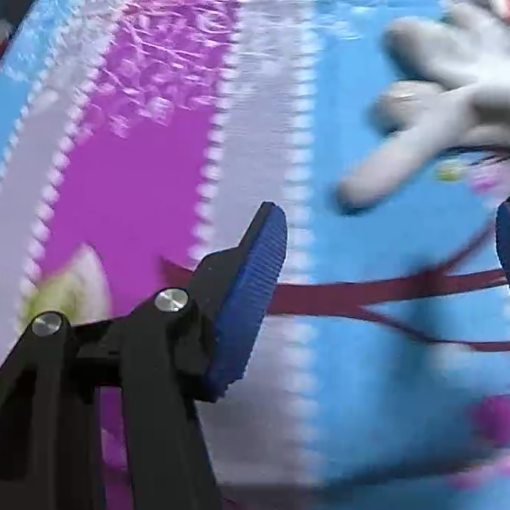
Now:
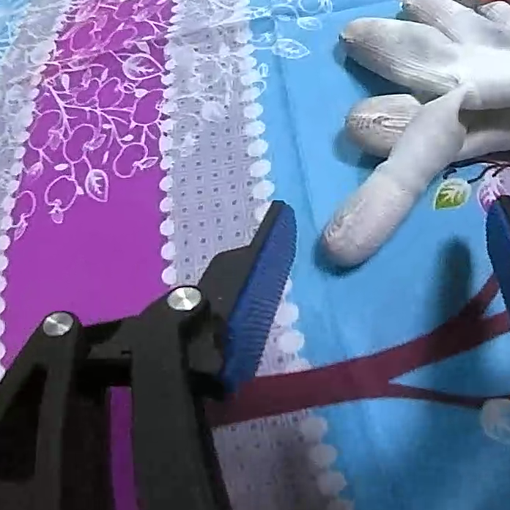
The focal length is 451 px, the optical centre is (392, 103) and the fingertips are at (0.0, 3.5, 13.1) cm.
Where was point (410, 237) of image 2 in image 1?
[411, 196]
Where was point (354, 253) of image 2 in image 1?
[362, 199]
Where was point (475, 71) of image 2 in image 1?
[488, 75]
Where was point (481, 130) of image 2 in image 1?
[485, 124]
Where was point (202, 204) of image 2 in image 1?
[248, 140]
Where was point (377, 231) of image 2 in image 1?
[384, 185]
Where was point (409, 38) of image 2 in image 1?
[443, 39]
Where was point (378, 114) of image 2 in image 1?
[404, 95]
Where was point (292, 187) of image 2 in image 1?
[326, 140]
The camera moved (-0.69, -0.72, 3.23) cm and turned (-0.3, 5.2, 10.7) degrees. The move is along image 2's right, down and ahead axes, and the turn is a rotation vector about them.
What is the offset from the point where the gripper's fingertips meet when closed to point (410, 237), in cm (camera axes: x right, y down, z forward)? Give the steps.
Same point in image 1: (411, 196)
Lens distortion: small
Without the rotation = (411, 196) rotated by (0.3, -5.2, -10.7) degrees = (387, 192)
Parallax in y = 192 - 237 = -45 px
Pixels from centre = 192 - 103 = 89 px
Depth = (focal length * move down - pixels from centre * move ahead) / parallax = (451 * (-0.72) - 89 * 3.23) / (-45) = (-324.72 - 287.47) / (-45) = -612.19 / (-45) = 13.6 cm
Right of the camera ~ 0.6 cm
Down from the camera ~ 4.2 cm
Offset = (right, down, depth) - fingertips = (0.6, 4.2, 13.6) - (0.0, 3.5, 13.1) = (0.6, 0.7, 0.5) cm
If I closed now, would that point be between the fingertips? yes
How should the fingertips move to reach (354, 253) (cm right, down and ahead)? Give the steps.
Same point in image 1: (362, 199)
Lens distortion: too large to triangulate
Depth ~ 12.0 cm
Right of the camera ~ -1.1 cm
Down from the camera ~ 4.2 cm
Offset = (right, down, depth) - fingertips = (-1.1, 4.2, 12.0) - (0.0, 3.5, 13.1) = (-1.1, 0.7, -1.1) cm
If I closed now, would that point be between the fingertips? yes
